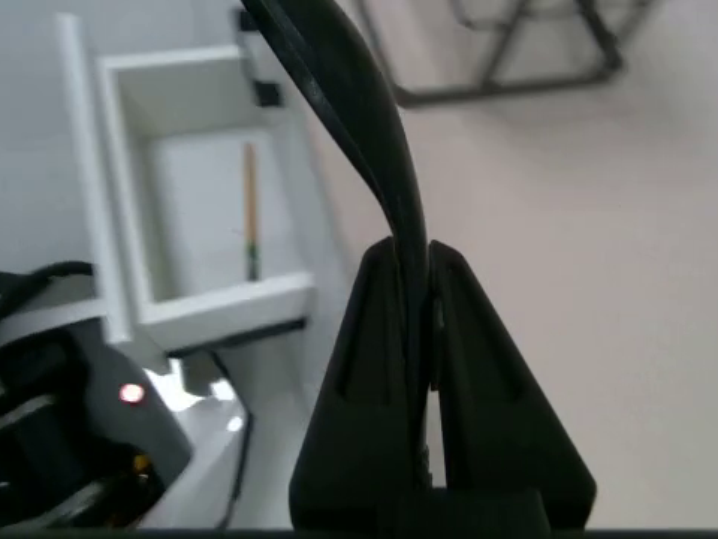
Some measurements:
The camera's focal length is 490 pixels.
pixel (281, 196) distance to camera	69.5 centimeters
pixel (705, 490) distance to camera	22.9 centimeters
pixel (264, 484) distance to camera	83.5 centimeters
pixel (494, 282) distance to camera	24.7 centimeters
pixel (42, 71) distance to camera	110.9 centimeters
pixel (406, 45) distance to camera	28.4 centimeters
